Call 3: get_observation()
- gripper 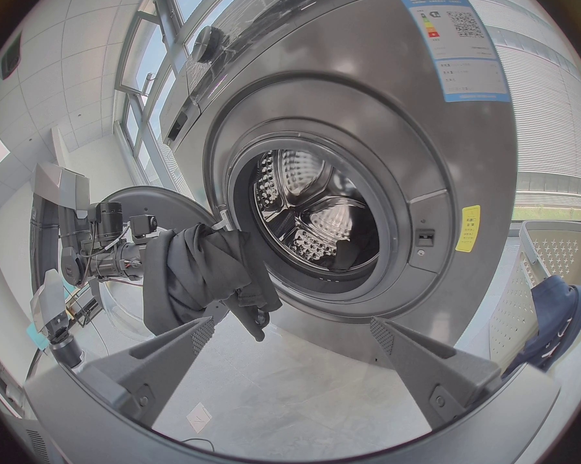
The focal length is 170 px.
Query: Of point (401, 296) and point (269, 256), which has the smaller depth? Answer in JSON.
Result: {"value": "point (401, 296)"}
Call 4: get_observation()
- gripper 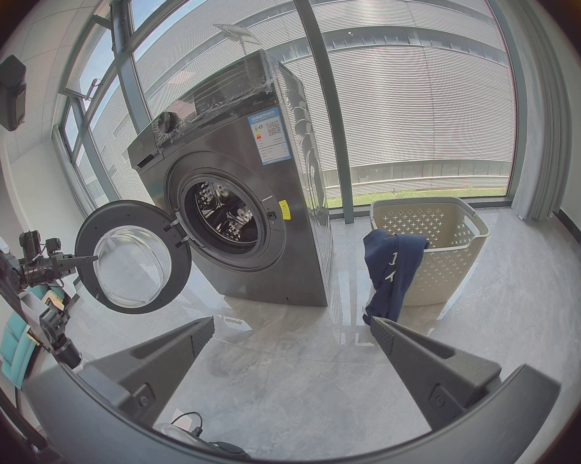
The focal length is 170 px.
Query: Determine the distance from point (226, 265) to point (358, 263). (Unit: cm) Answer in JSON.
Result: {"value_cm": 62.7}
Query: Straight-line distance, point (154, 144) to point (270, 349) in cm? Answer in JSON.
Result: {"value_cm": 80.7}
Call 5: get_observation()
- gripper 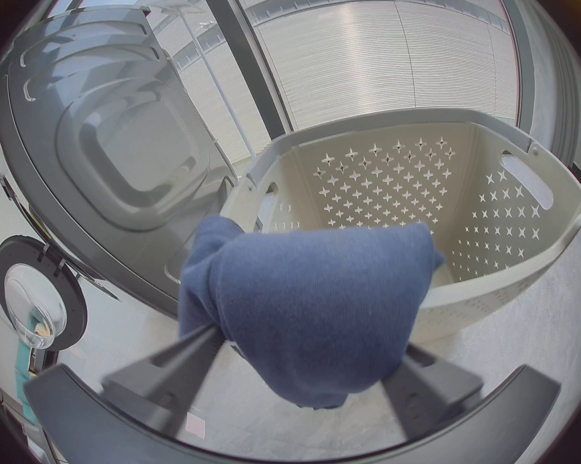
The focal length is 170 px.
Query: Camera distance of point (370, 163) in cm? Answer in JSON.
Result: {"value_cm": 25.4}
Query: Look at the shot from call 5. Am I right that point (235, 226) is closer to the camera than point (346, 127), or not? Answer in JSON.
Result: {"value": true}
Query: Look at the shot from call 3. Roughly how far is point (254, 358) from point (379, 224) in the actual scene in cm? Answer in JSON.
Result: {"value_cm": 65.2}
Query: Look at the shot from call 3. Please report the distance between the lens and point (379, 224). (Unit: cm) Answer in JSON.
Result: {"value_cm": 18.3}
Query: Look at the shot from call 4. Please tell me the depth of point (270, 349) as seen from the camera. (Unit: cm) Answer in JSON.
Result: {"value_cm": 56.8}
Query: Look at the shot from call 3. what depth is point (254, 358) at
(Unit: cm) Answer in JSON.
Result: {"value_cm": 53.6}
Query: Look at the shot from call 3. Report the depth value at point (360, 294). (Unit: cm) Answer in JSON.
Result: {"value_cm": 26.5}
